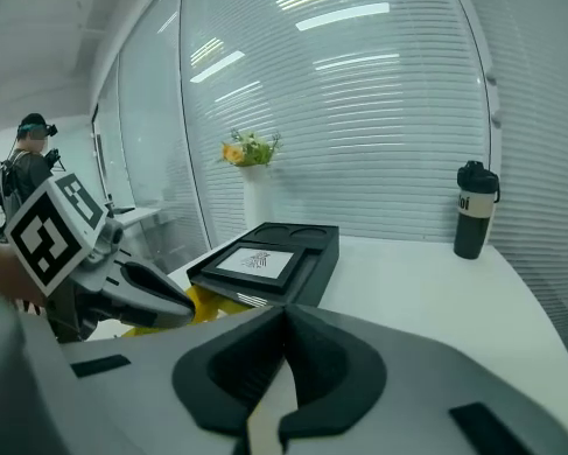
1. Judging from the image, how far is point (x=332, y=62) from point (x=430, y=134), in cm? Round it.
32 cm
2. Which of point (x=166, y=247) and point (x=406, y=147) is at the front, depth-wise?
Point (x=406, y=147)
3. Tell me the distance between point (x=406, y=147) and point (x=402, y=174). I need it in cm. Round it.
7 cm
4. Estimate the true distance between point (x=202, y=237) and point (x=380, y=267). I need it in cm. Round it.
87 cm
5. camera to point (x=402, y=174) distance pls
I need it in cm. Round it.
39 cm
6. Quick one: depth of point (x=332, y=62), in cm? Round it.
36 cm
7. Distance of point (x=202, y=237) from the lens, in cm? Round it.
92 cm
